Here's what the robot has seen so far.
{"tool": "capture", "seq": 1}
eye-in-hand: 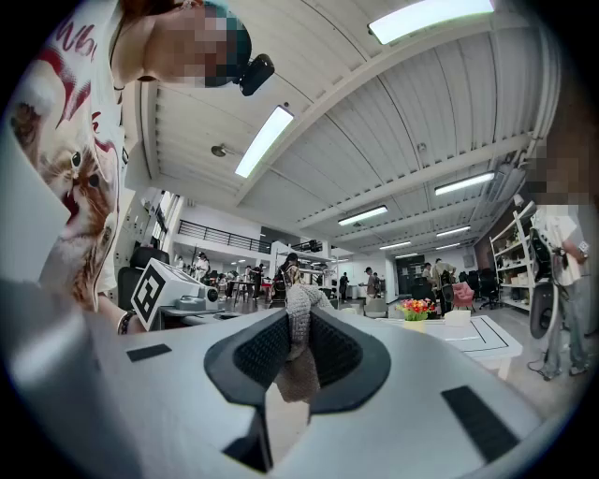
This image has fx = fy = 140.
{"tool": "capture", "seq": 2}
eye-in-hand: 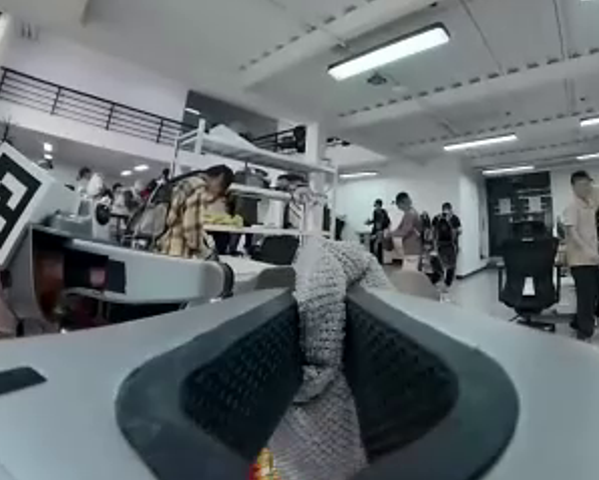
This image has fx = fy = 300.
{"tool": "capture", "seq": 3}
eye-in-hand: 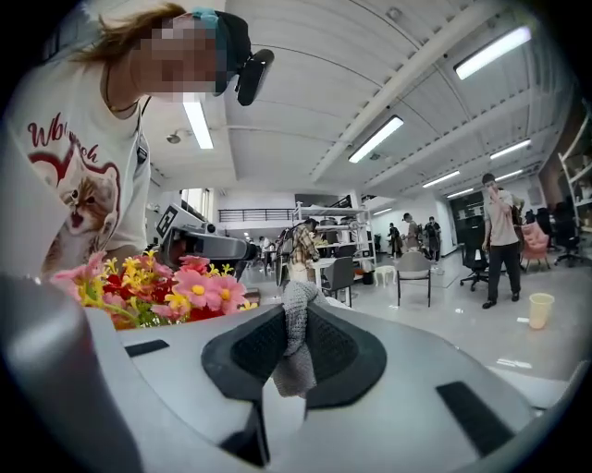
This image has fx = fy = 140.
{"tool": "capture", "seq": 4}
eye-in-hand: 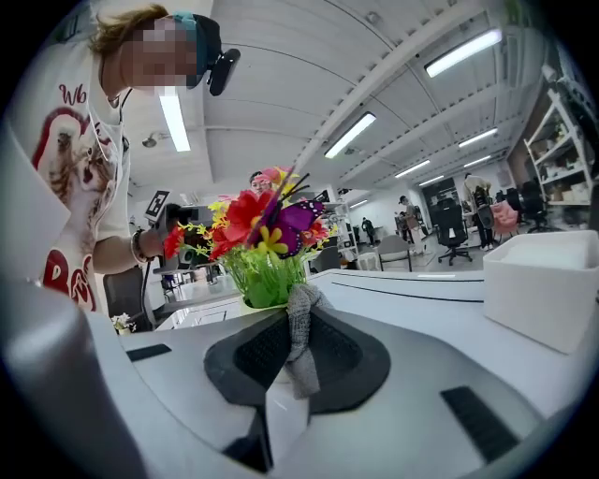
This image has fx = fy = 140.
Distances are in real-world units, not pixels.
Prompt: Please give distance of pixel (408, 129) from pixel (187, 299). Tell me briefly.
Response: Around 7.29 meters.

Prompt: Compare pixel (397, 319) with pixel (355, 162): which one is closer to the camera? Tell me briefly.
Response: Pixel (397, 319), I think.

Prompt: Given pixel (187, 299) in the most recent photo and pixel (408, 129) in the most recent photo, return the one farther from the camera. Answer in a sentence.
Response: Pixel (187, 299) in the most recent photo is more distant.

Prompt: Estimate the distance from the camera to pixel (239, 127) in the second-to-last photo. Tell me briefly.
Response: Maybe 1.68 meters.

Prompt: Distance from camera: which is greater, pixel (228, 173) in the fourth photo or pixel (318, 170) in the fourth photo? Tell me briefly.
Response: Probably pixel (318, 170) in the fourth photo.

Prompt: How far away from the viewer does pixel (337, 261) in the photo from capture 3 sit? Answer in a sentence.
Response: The camera is 1.72 meters from pixel (337, 261) in the photo from capture 3.

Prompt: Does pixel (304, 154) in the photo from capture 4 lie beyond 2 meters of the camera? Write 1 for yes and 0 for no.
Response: 1

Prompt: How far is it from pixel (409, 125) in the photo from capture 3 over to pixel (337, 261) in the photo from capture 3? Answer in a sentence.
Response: I get 2.79 meters.

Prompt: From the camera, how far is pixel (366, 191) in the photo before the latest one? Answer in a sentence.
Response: Its depth is about 4.23 meters.

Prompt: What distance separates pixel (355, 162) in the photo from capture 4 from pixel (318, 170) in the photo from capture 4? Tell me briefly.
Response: Approximately 1.10 meters.

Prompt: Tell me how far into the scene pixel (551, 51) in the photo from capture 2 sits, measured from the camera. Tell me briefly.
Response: Depth: 2.16 meters.

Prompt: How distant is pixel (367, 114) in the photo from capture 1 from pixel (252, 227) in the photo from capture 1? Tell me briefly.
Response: Roughly 5.42 meters.

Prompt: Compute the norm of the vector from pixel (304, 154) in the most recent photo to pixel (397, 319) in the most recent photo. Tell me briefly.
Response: Somewhere around 3.32 meters.

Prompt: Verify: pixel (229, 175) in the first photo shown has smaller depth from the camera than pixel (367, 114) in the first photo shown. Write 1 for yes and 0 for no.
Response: 0

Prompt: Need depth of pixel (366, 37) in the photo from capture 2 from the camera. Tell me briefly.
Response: 2.48 meters, roughly.

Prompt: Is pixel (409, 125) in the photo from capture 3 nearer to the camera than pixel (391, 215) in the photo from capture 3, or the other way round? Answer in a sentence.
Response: That's pixel (409, 125) in the photo from capture 3.

